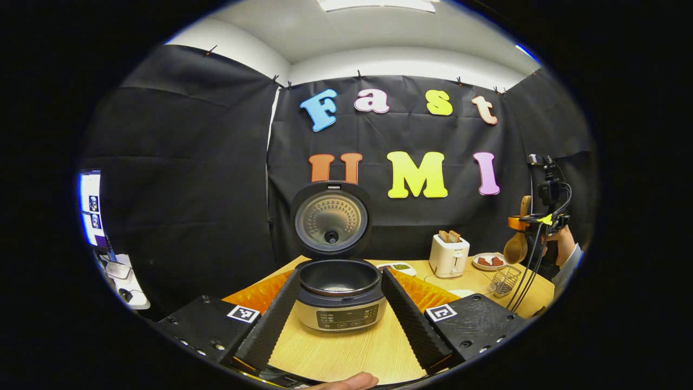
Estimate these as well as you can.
| the rice cooker at pixel (x=340, y=303) range from camera | 262 mm |
| Distance (the rice cooker at pixel (x=340, y=303), the white toaster at pixel (x=448, y=255)) | 442 mm |
| pixel (x=401, y=198) or the white toaster at pixel (x=448, y=255) farther away | pixel (x=401, y=198) |
| pixel (x=358, y=291) observed depth | 294 mm |
| farther target (pixel (x=433, y=260), pixel (x=397, y=215)) | pixel (x=397, y=215) |
| pixel (x=397, y=215) to pixel (x=349, y=124) dist | 652 mm |
| pixel (x=276, y=247) z-depth | 1018 mm |
